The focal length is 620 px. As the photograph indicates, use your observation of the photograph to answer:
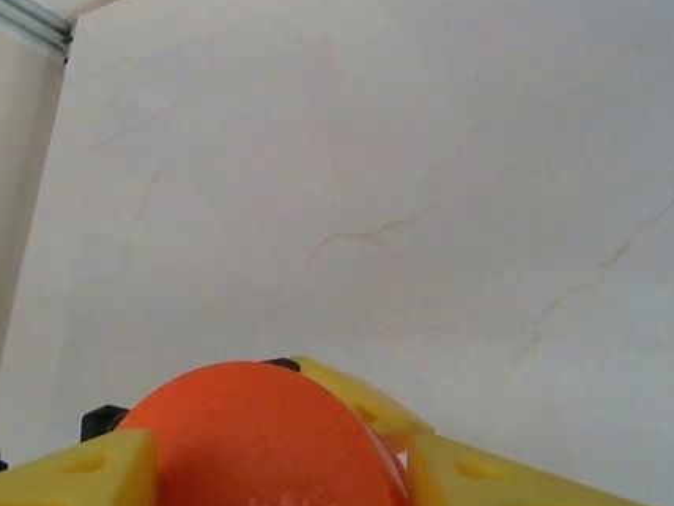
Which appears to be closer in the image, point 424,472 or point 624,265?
point 424,472

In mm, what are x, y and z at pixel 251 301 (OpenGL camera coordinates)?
(-66, -37, -468)

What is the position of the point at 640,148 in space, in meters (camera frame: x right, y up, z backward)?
(0.162, 0.056, -0.349)

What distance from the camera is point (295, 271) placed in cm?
45.3

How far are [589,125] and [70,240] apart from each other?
0.492m

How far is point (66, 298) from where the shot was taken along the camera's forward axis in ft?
1.956

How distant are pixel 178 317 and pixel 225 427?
435 millimetres

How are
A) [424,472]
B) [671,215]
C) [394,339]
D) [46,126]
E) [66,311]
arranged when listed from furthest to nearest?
[46,126], [66,311], [394,339], [671,215], [424,472]

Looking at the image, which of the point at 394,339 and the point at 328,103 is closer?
the point at 394,339

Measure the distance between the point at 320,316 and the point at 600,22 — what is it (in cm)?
25.0

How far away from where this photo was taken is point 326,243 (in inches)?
17.49

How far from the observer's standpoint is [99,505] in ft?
0.219

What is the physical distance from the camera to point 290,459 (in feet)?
0.277

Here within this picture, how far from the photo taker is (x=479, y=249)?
383mm

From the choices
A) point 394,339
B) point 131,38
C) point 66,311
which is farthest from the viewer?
point 131,38

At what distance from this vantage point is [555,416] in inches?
13.36

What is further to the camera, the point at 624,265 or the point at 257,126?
the point at 257,126

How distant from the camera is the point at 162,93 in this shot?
1.938 ft

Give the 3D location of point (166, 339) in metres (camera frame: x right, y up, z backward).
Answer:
(-0.143, -0.072, -0.507)

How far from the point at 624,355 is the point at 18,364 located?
22.03 inches

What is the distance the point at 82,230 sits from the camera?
60.8 cm

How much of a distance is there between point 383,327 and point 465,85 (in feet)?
0.548

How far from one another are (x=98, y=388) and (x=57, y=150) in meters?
0.293
